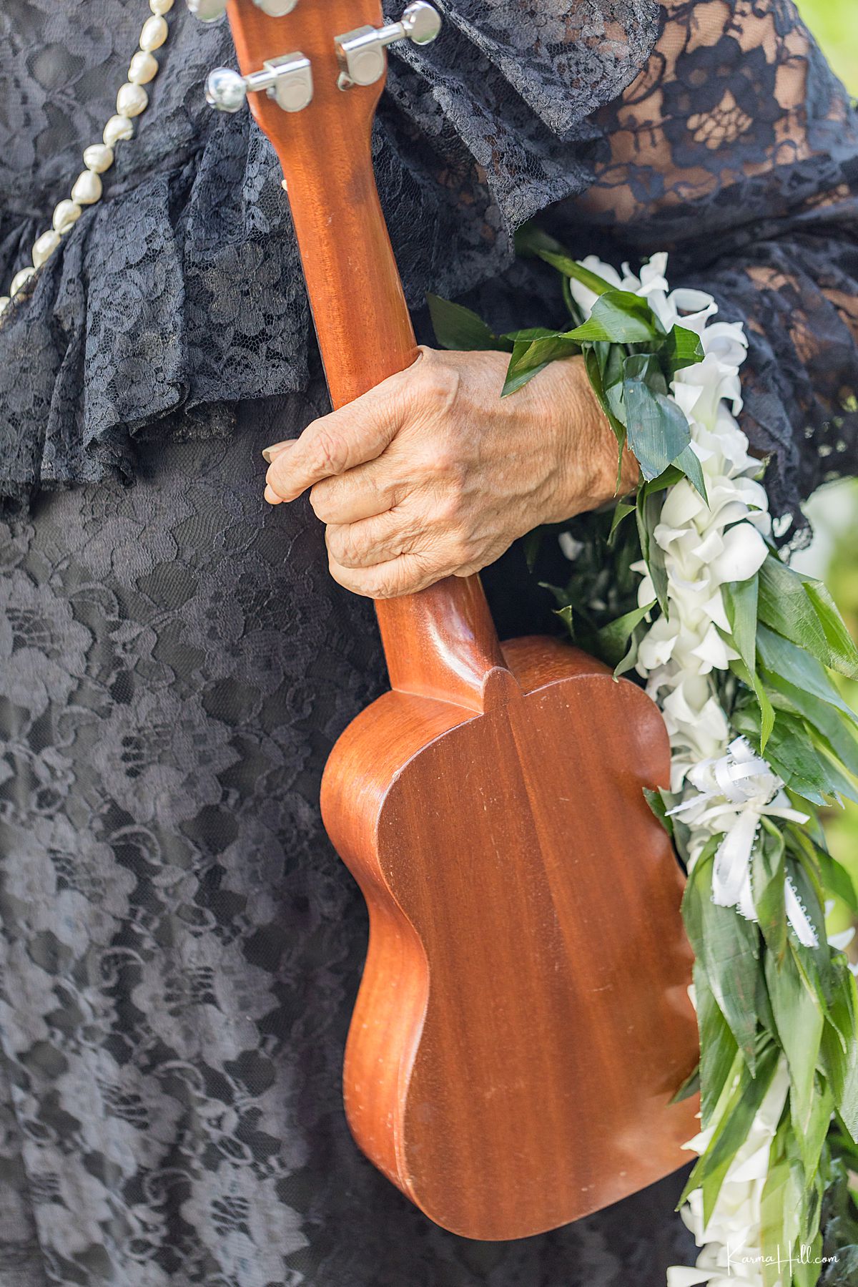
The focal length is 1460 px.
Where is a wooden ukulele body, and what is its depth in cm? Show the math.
Location: (518, 947)
Opposite edges: (507, 649), (523, 1235)
Size in the image = √((523 − 507)² + (1235 − 649)²) = 586 px
True size ≈ 25.0 cm
Depth = focal length × true size / size in the image = 1460 × 25.0 / 586 = 62.3 cm
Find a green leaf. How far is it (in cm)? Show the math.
Location: (723, 955)
Opposite edges: (698, 860), (754, 1069)
Size in the image = √((754 − 698)² + (1069 − 860)²) = 216 px
True size ≈ 9.5 cm
Depth = focal length × true size / size in the image = 1460 × 9.5 / 216 = 64.2 cm
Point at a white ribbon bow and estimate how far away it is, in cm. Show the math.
Location: (738, 823)
Opposite edges: (721, 758), (806, 946)
Size in the image = √((806 − 721)² + (946 − 758)²) = 206 px
True size ≈ 9.1 cm
Depth = focal length × true size / size in the image = 1460 × 9.1 / 206 = 64.5 cm
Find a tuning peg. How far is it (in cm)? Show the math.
Location: (270, 80)
Opposite edges: (206, 91), (312, 79)
Size in the image = √((312 − 206)² + (91 − 79)²) = 107 px
True size ≈ 3.7 cm
Depth = focal length × true size / size in the image = 1460 × 3.7 / 107 = 50.5 cm
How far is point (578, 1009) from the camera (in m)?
0.636
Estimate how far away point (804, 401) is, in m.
0.714
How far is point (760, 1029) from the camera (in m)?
0.661
